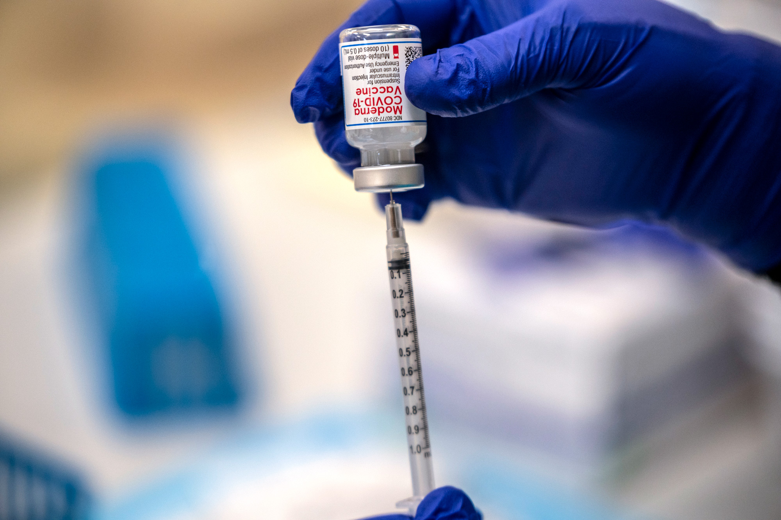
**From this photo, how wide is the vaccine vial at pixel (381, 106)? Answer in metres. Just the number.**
0.023

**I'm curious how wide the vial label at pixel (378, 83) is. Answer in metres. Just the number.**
0.024

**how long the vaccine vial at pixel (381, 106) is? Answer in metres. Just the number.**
0.047

